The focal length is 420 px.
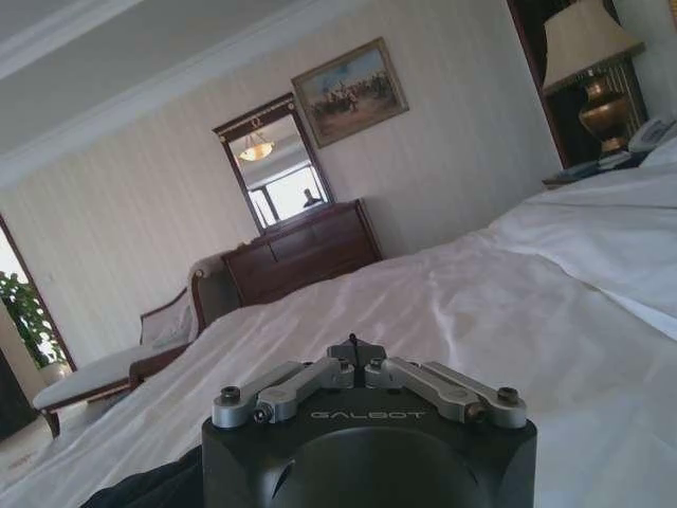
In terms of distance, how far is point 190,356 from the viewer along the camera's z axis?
1242mm

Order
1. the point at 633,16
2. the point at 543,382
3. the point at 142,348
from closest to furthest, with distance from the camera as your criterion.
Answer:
1. the point at 543,382
2. the point at 633,16
3. the point at 142,348

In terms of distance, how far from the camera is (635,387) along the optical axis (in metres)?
0.373

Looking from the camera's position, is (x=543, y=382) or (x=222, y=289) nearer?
(x=543, y=382)

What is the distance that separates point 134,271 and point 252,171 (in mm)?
1464

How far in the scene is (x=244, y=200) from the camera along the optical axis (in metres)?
3.544

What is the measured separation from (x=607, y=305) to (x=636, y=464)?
30.1 cm

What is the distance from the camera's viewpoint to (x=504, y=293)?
72.8cm

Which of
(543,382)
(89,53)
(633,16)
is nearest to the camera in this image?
(543,382)

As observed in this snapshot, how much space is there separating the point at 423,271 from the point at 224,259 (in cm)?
227.9

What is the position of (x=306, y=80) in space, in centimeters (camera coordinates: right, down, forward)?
(-22.3, -144.1, 336.5)

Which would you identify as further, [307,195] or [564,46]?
[307,195]

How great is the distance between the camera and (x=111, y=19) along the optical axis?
253.3cm

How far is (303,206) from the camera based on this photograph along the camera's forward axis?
351.8 centimetres

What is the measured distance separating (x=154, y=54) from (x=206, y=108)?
55.5 cm

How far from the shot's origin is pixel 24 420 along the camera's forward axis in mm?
4165

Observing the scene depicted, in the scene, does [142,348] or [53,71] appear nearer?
[53,71]

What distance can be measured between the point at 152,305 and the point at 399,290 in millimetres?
3340

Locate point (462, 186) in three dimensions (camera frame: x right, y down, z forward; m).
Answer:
(1.046, -0.575, 3.352)

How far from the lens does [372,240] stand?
3.045 metres

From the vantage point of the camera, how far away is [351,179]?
3457 millimetres

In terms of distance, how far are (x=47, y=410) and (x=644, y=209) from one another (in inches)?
158.98

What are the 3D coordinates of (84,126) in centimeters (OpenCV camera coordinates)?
(-219.4, -115.6, 361.2)
